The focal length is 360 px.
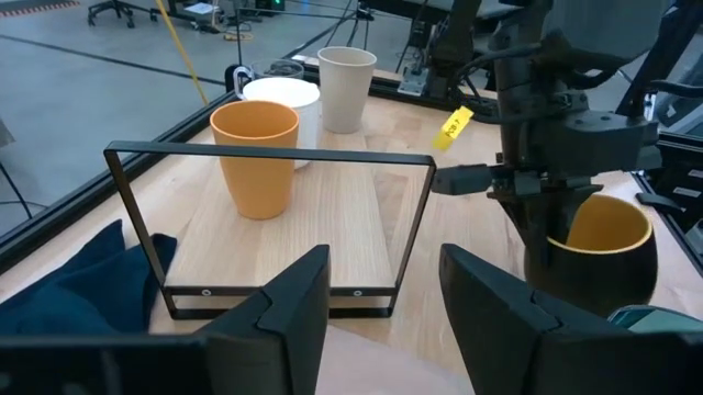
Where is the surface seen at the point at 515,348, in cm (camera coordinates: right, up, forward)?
(3.0, -2.7, 6.6)

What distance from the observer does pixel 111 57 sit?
3318 mm

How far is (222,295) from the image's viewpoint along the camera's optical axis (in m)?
0.305

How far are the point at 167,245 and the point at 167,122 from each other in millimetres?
2484

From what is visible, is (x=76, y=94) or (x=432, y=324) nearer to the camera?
(x=432, y=324)

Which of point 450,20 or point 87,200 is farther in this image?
point 450,20

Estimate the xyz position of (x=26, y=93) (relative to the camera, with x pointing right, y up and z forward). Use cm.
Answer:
(-242.8, 79.6, 261.2)

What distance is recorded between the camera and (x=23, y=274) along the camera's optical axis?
1.118 feet

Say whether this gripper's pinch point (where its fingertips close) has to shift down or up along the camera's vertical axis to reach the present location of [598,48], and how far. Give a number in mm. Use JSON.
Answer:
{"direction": "up", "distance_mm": 111}

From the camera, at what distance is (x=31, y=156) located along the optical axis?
2030 millimetres

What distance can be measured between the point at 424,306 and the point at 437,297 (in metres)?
0.020

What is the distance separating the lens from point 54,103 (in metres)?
2.549

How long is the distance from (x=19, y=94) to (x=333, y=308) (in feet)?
11.333

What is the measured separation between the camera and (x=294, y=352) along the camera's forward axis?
0.066 m

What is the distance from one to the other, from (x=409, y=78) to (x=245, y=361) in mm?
856

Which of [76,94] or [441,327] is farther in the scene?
[76,94]

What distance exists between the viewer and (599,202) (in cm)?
33.1

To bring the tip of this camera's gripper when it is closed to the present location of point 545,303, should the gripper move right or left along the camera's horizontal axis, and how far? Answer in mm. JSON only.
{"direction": "right", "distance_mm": 27}

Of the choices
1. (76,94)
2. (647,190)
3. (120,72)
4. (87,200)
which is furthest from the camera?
(120,72)

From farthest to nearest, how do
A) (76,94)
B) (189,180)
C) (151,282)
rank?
1. (76,94)
2. (189,180)
3. (151,282)

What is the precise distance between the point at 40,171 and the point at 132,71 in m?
1.572

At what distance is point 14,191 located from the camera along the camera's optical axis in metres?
1.607

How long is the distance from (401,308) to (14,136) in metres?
2.859

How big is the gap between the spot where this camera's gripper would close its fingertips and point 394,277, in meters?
0.232

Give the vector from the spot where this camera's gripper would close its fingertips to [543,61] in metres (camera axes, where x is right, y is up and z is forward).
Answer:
(0.122, 0.116, 0.137)

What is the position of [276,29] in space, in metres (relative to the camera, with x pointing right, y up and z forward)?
(-0.994, 2.199, 4.518)

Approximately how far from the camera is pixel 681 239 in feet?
1.606
